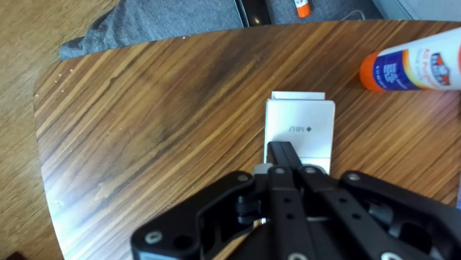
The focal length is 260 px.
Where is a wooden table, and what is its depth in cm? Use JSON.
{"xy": [162, 126], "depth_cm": 18.4}
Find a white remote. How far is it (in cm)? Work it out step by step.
Location: (305, 116)
Endpoints: (264, 128), (333, 133)
Size in the image = sqrt((333 - 264)**2 + (133 - 128)**2) = 69 px
Physical size ~ 4.4 cm
Distance from the camera = focal length * physical size / size in the image = 260 * 4.4 / 69 = 16.6 cm
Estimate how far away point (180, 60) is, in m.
0.18
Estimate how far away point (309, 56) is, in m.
0.18
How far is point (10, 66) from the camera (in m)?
1.11
